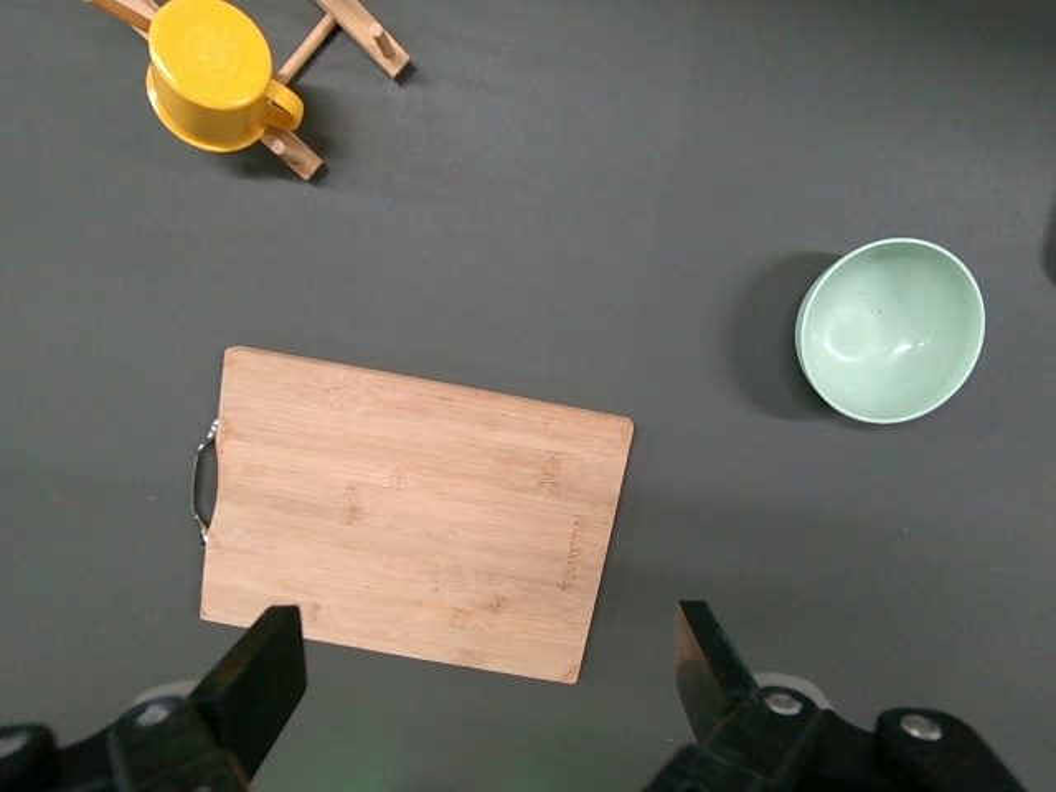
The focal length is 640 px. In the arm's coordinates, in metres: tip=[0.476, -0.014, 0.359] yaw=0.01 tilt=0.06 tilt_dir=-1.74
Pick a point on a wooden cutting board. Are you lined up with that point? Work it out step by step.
Wooden cutting board: pixel (431, 518)
Spot straight below the gripper: (525, 415)
Error right in the image ~ -0.080 m
Error up in the image ~ -0.085 m
Image right, in the arm's axes = (cos(yaw), sin(yaw)) = (cos(0.01), sin(0.01)) = (1.000, 0.010)
Image up, in the arm's axes = (-sin(yaw), cos(yaw)) = (-0.010, 1.000)
Move = error right * image right + error up * image up = -0.080 * (1.000, 0.010) + (-0.085) * (-0.010, 1.000) = (-0.079, -0.086) m
Target = tip + move = (0.476, -0.014) + (-0.079, -0.086) = (0.397, -0.100) m
Length of the move = sqrt((-0.079)**2 + (-0.086)**2) = 0.117 m
Lined up (within 0.02 m)? 0.117 >= 0.02, so no
